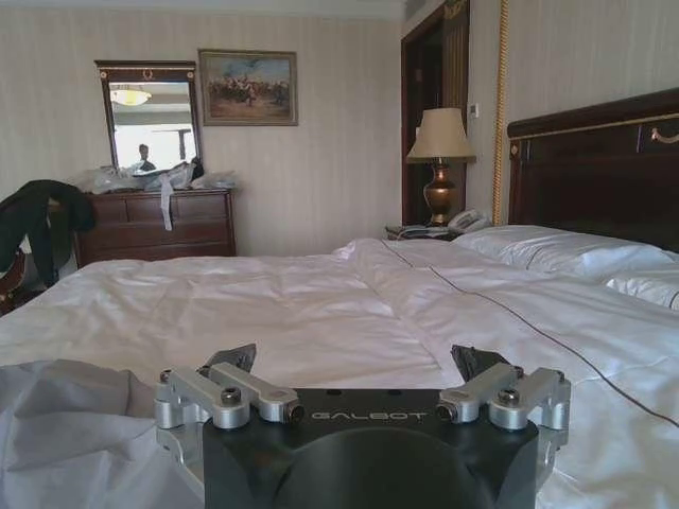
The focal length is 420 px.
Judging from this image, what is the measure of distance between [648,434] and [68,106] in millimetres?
4010

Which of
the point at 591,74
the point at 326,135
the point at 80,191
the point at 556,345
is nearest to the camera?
the point at 556,345

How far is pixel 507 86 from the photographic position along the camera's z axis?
2282mm

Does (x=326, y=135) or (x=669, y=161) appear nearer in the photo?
(x=669, y=161)

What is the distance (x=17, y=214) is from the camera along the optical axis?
2.623m

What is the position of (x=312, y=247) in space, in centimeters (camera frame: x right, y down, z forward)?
(-20.7, -9.5, 392.1)

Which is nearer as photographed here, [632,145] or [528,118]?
[632,145]

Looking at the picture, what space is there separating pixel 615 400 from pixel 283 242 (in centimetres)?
342.1

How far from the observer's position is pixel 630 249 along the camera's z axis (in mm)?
1385

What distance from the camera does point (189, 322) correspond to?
1.029 m

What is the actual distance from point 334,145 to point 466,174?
1.409 m

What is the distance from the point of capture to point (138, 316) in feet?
3.544

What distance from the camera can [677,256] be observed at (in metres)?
1.372

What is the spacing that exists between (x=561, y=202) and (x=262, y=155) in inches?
99.97

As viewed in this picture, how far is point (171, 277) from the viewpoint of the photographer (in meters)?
1.507

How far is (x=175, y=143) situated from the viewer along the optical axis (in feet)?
11.338

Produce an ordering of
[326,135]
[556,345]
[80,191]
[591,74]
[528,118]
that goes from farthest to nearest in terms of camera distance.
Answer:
[326,135]
[80,191]
[528,118]
[591,74]
[556,345]

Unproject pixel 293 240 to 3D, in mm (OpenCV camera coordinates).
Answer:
(-382, -163, 3870)

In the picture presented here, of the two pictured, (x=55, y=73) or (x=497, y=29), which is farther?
(x=55, y=73)

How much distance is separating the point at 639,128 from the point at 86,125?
367.1 cm

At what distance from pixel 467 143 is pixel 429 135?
23.6 cm

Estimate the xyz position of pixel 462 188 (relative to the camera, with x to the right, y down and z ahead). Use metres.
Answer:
(0.865, -0.472, 2.816)

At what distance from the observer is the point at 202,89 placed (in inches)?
136.02
